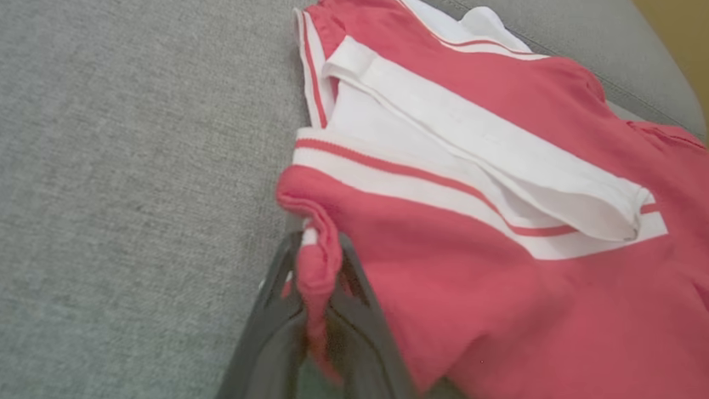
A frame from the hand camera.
Is the camera closer to the spot at pixel (82, 380) than to the spot at pixel (20, 10)?
yes
What distance is the spot at pixel (394, 224) from the camera at?
11.1 cm
does the spot at pixel (514, 359) exceed 30 cm in distance from the camera
no
How far is the spot at pixel (360, 291) from me, looking through this camera?
8.5 cm
If you measured from the camera, would the spot at pixel (610, 29) or the spot at pixel (662, 357) be closer?
the spot at pixel (662, 357)
The spot at pixel (20, 10) is how far from the spot at pixel (662, 357)?
25.3 cm
